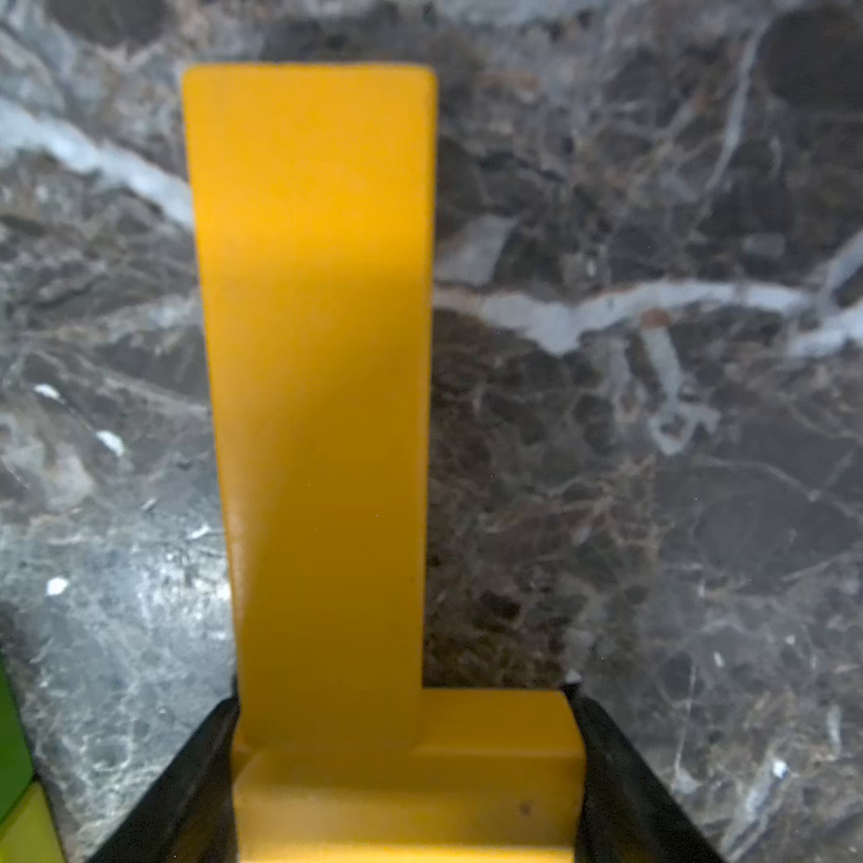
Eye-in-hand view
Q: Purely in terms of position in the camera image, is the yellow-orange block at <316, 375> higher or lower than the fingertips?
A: In the camera image, the yellow-orange block at <316, 375> appears higher than the fingertips.
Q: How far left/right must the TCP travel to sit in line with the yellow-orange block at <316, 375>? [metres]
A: I'd say 0.011 m to the left.
